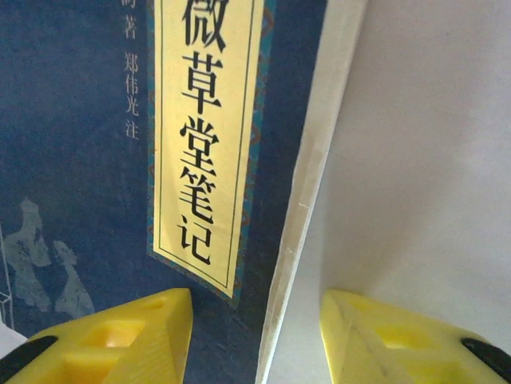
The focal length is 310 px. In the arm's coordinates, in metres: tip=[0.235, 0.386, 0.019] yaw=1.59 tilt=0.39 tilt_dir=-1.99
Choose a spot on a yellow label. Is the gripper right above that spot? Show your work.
Yellow label: pixel (207, 136)
Spot straight below the gripper: (258, 304)
Error right in the picture: about -0.011 m
Error up in the picture: about 0.050 m
Picture right, in the arm's axes = (cos(yaw), sin(yaw)) = (cos(1.59), sin(1.59)) = (-0.019, 1.000)
Picture up, in the arm's axes = (-sin(yaw), cos(yaw)) = (-1.000, -0.019)
Move = error right * picture right + error up * picture up = -0.011 * (-0.019, 1.000) + 0.050 * (-1.000, -0.019) = (-0.050, -0.012) m
Target = tip + move = (0.235, 0.386) + (-0.050, -0.012) = (0.185, 0.374) m
Distance to move = sqrt((-0.050)^2 + (-0.012)^2) = 0.051 m
Lined up (within 0.02 m)? 0.051 >= 0.02, so no
